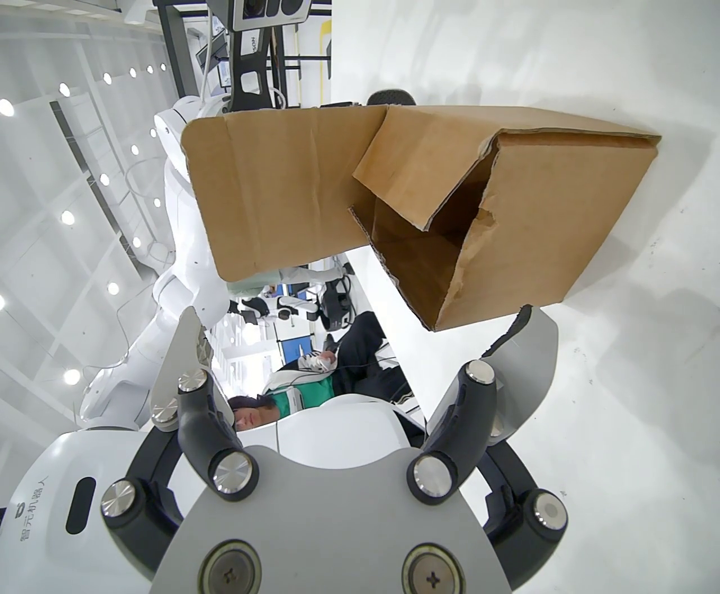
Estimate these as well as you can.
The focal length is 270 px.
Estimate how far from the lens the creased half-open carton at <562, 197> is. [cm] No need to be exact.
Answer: 9 centimeters
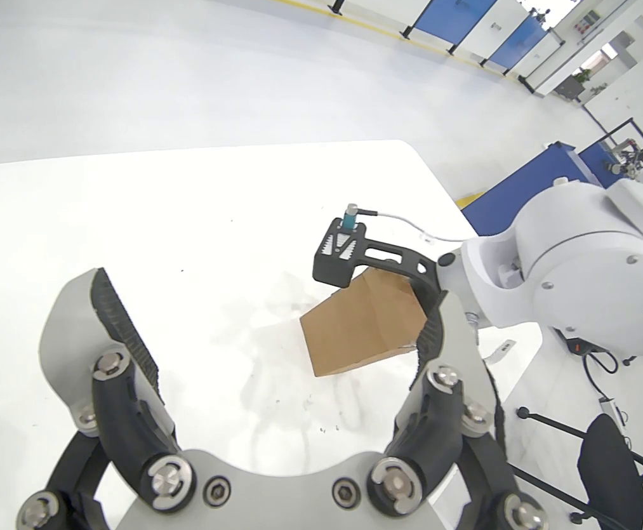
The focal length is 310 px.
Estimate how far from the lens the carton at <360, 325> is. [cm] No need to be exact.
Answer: 31 centimeters
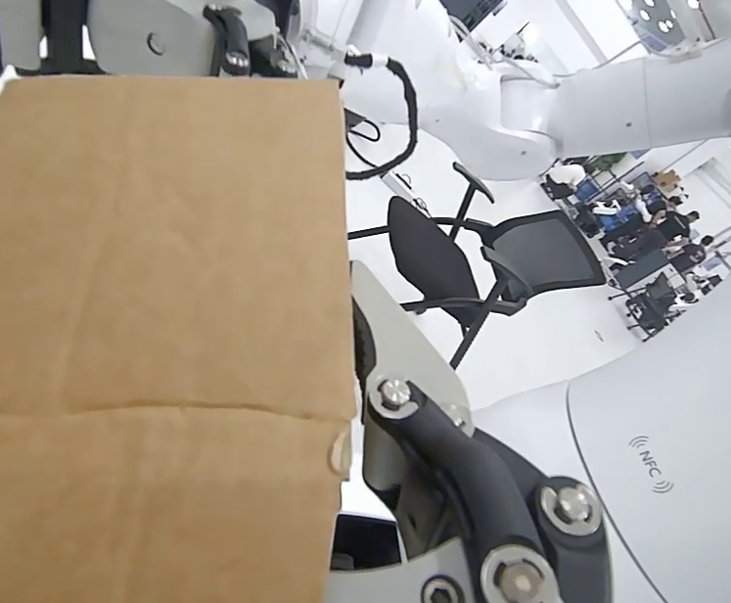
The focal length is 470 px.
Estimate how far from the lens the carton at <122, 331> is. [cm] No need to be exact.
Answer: 7 centimeters
